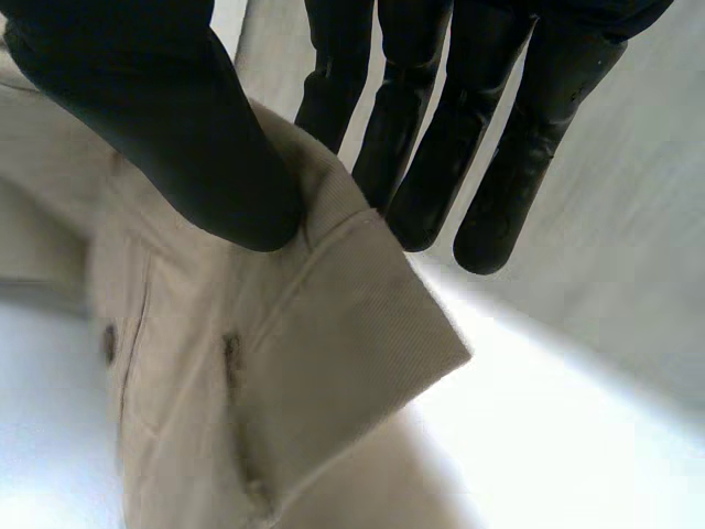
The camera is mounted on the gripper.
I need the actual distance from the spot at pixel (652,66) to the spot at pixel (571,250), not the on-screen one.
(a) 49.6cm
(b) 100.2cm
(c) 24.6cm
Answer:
c
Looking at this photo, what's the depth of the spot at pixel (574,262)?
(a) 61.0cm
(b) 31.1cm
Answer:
a
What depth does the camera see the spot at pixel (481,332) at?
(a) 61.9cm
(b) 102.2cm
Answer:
a
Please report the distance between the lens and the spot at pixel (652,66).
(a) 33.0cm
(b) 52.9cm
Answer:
b
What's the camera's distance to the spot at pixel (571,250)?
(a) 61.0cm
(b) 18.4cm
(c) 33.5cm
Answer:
a
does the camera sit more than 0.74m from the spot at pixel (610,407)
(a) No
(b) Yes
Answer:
a
